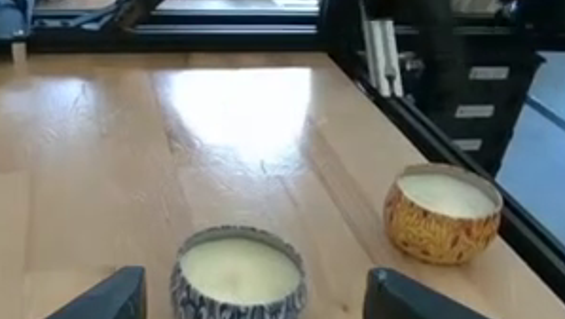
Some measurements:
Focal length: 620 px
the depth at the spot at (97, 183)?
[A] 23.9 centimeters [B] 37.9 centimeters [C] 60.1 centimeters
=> [B]
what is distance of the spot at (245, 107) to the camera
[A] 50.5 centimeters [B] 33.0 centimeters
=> [A]
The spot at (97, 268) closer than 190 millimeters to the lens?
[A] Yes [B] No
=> [B]
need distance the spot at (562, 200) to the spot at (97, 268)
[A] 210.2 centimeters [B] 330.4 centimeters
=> [A]
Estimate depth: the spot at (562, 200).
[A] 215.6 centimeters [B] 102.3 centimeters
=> [A]
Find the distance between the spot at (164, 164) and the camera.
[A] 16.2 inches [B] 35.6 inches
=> [A]
